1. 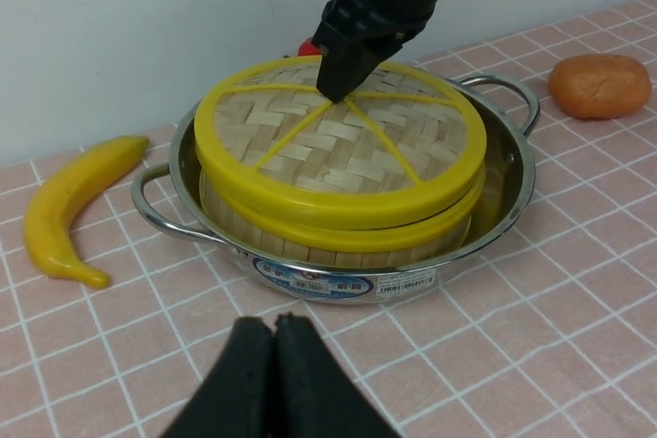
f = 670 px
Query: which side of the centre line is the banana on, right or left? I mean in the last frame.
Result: Left.
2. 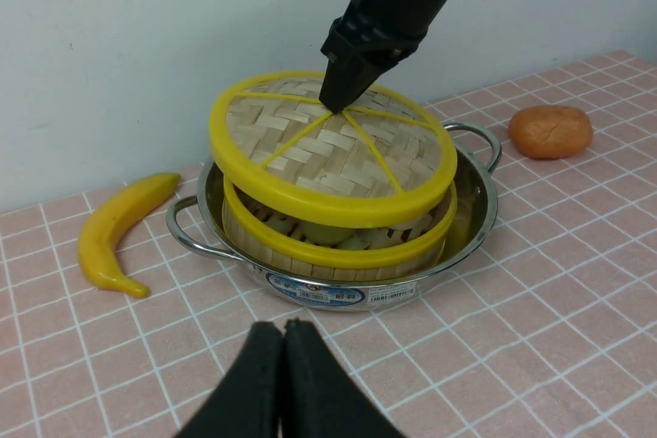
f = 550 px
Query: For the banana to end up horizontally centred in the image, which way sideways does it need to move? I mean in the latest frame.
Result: Right.
